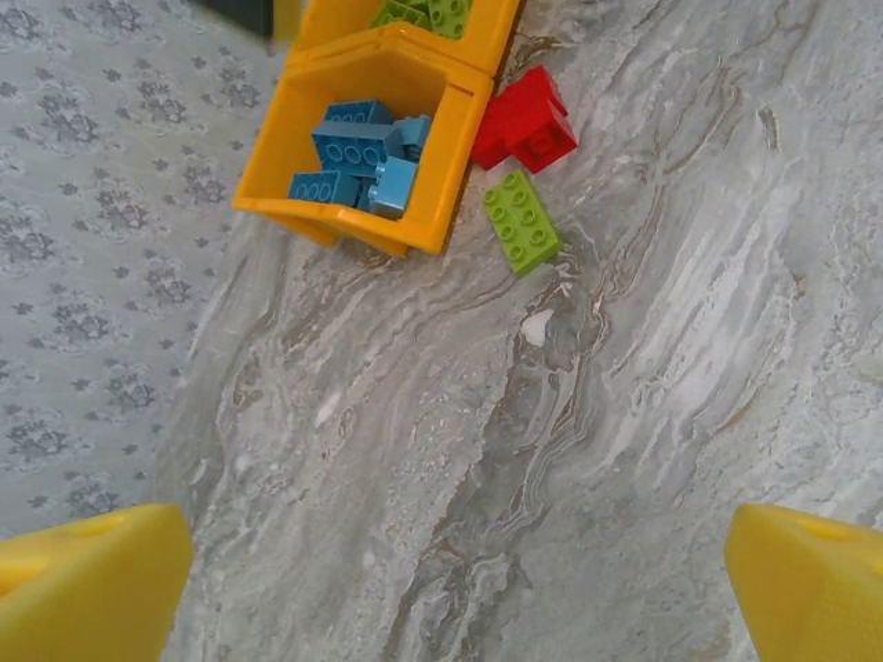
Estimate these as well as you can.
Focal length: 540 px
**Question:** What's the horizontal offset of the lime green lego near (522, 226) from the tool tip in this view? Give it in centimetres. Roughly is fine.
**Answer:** 4 cm right

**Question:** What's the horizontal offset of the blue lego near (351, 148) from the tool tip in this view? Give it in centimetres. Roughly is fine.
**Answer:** 7 cm left

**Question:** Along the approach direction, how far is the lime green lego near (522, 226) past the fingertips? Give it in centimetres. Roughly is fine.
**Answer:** 25 cm

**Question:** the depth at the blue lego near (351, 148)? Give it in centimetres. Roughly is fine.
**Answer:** 38 cm

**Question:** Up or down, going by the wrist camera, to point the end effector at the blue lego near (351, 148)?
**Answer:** Up

